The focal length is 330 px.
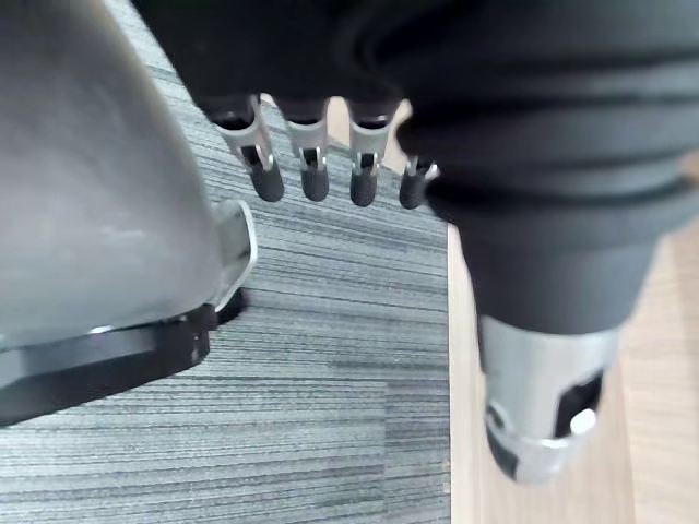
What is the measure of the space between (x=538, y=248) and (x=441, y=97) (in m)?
0.03

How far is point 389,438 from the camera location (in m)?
0.47

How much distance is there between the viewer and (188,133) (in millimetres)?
445

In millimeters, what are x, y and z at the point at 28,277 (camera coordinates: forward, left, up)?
(70, 71, -1)

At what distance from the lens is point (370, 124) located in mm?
107

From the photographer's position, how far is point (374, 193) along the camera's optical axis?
16.2 centimetres

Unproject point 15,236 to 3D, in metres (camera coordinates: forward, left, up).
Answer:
(0.064, 0.067, 0.007)

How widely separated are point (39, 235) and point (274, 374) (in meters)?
0.39

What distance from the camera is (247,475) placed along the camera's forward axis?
1.292 ft

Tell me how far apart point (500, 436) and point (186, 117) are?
521 millimetres

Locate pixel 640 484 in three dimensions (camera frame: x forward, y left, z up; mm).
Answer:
(547, -472, -358)

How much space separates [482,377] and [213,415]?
36.6 cm

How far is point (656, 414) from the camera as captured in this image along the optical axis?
1.765 ft

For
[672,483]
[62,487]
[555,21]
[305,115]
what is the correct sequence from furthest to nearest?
[672,483] > [62,487] > [305,115] > [555,21]

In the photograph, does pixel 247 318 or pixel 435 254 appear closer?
pixel 247 318

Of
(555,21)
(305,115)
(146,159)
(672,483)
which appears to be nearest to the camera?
(555,21)

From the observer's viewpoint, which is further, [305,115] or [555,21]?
[305,115]

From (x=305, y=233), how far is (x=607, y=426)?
0.60m

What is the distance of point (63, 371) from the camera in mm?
100

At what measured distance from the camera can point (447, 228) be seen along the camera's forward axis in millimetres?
593

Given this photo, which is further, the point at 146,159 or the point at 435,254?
the point at 435,254

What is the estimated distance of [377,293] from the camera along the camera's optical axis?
1.676 ft

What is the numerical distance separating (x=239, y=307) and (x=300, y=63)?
0.40m
